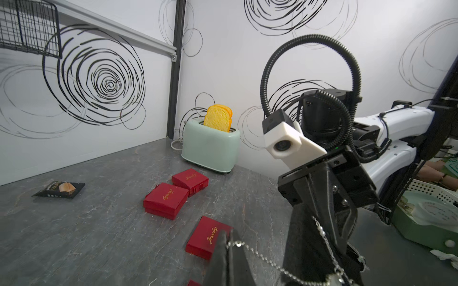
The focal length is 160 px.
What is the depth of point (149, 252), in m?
0.323
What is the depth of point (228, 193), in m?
0.547
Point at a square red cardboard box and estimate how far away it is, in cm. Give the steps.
Location: (164, 201)
Opposite edges: (147, 194), (182, 205)
Size in the image = sqrt((182 - 147)^2 + (205 - 194)^2) = 37 px
Real size ≈ 9.3 cm
Distance = focal length * real size / size in the image = 160 * 9.3 / 37 = 40.2 cm
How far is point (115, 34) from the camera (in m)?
0.551
